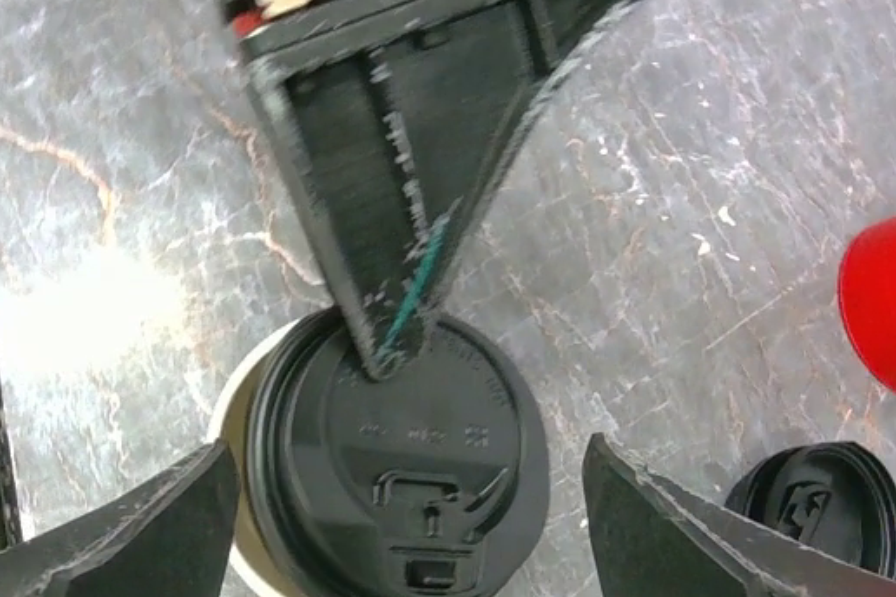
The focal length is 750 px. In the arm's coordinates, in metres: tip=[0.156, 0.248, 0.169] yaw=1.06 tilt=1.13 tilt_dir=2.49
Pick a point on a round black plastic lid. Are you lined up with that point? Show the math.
Round black plastic lid: at (822, 493)
Going straight down, the gripper lands at: (365, 474)
Offset right in the picture ≈ 0.245 m
Offset up in the picture ≈ 0.008 m, after correcting for the viewing angle (in raw pixels, the point is below the landing spot)
Picture right, in the arm's axes = (cos(yaw), sin(yaw)) = (cos(1.06), sin(1.06)) = (0.489, 0.872)
Picture up, in the arm's axes = (-sin(yaw), cos(yaw)) = (-0.872, 0.489)
Move = offset right * picture right + offset up * picture up = 0.245 * (0.489, 0.872) + 0.008 * (-0.872, 0.489) = (0.113, 0.218) m
Goal = tip + move = (0.156, 0.248) + (0.113, 0.218) = (0.269, 0.466) m
Distance to move = sqrt(0.113^2 + 0.218^2) = 0.246 m
Lined up (within 0.02 m)? 0.246 >= 0.02, so no
